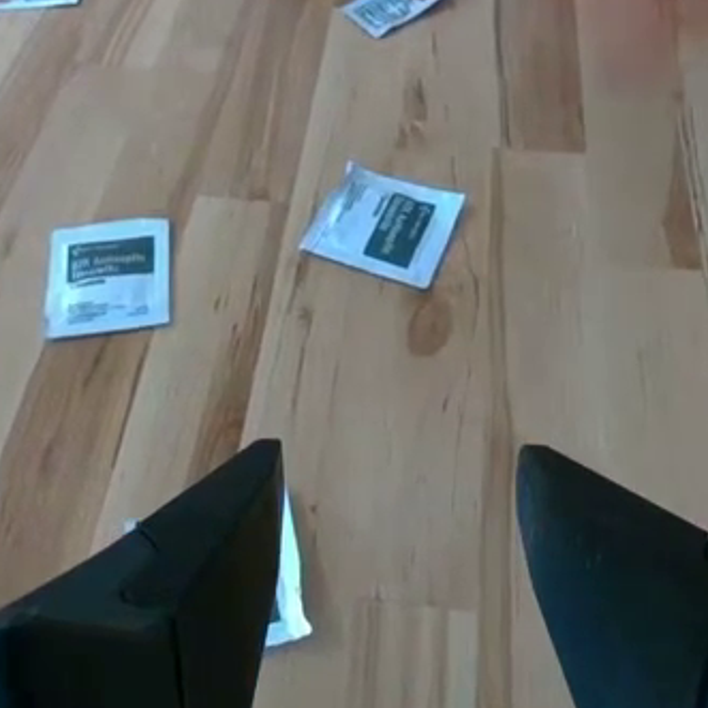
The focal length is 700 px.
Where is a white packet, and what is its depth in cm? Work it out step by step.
Position in the image: (383, 223)
Opposite edges: (323, 202), (445, 243)
Size in the image = √((445 − 323)² + (243 − 202)²) = 129 px
True size ≈ 5.8 cm
Distance = focal length × true size / size in the image = 700 × 5.8 / 129 = 31.5 cm
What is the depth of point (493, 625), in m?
0.22
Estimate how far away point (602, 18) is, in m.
0.37
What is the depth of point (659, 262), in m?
0.29
